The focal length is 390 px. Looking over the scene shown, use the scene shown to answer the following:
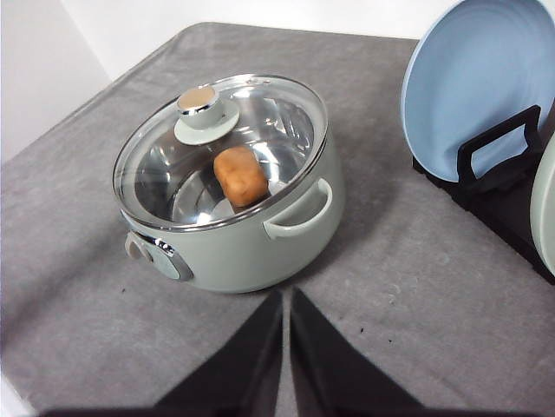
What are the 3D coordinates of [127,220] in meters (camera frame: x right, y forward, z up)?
(-0.156, 0.392, -0.013)

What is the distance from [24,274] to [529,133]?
26.56 inches

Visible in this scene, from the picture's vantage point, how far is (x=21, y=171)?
28.98 inches

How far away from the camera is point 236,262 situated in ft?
1.228

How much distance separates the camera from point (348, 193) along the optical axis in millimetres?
509

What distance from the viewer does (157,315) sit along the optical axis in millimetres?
457

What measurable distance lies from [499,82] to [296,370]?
44.9cm

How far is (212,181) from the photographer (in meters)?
0.501

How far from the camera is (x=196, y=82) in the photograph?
80.0cm

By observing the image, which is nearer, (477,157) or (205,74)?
(477,157)

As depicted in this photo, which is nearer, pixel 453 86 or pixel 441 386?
pixel 441 386

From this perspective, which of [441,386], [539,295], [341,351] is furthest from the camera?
[539,295]

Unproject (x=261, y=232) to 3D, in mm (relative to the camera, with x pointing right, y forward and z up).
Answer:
(-21, 355, -23)

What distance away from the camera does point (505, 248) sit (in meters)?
0.409

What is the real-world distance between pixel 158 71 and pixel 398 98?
21.33 inches

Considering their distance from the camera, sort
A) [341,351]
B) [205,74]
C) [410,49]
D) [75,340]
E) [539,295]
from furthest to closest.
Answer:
[205,74], [410,49], [75,340], [539,295], [341,351]

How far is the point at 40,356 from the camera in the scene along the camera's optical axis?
46.0 centimetres

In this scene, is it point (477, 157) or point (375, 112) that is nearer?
point (477, 157)

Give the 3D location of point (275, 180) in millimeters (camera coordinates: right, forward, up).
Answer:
(-12, 499, 34)

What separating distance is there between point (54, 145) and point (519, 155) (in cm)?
78.9

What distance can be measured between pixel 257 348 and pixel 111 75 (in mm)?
1630

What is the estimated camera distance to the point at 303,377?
9.2 cm

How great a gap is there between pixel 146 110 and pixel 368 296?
585 millimetres
